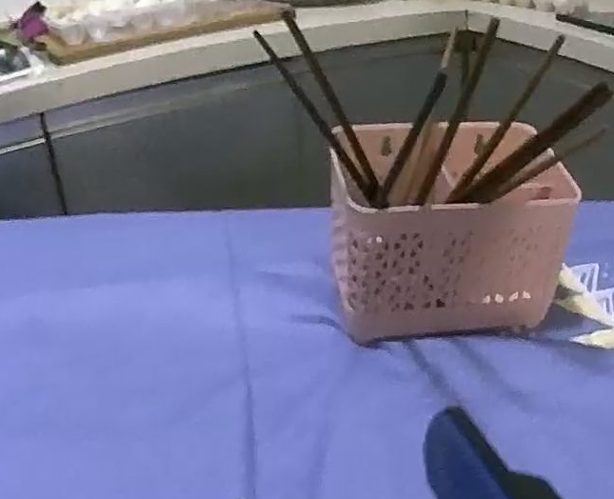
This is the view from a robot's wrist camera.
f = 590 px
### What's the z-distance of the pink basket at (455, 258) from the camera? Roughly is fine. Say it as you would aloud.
Thirty-seven centimetres.

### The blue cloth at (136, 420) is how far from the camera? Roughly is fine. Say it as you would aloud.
Thirty-four centimetres.

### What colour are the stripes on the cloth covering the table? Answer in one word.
Unstriped

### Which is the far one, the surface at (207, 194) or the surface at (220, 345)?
The surface at (207, 194).

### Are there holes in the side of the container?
Yes, there are.

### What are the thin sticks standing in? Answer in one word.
Basket

